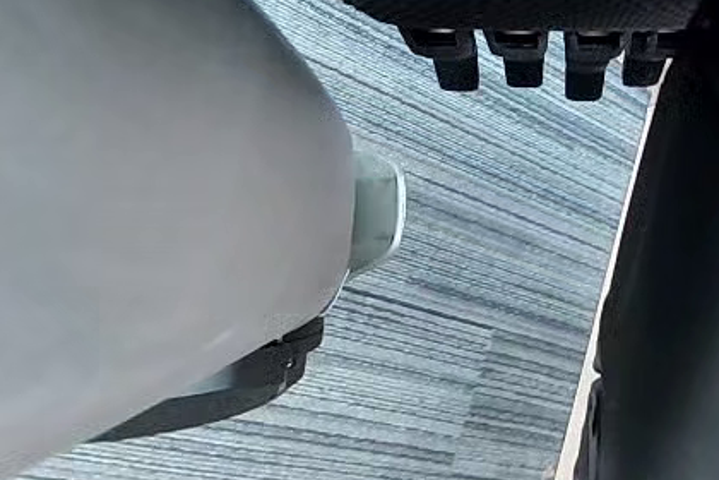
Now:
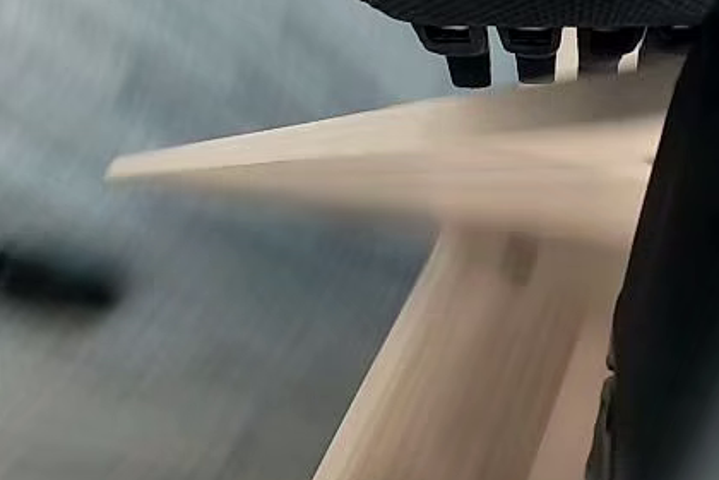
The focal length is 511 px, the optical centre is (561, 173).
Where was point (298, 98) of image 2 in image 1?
hidden
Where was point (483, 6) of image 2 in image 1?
on the gripper
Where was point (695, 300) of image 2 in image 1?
on the gripper
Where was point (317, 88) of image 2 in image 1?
hidden
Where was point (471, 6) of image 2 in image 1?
on the gripper
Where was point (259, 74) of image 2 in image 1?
out of view
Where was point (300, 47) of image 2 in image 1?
out of view
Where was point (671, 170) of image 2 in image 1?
on the gripper
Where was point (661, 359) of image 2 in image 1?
on the gripper
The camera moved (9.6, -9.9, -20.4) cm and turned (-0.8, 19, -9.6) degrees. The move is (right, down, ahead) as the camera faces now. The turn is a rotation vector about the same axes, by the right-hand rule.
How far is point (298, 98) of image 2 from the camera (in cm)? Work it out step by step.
Same point in image 1: hidden, so can't triangulate
Depth ~ 66.6 cm
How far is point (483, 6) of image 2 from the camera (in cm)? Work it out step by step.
Same point in image 1: it moves with the camera, so can't triangulate
Depth ~ 7.5 cm
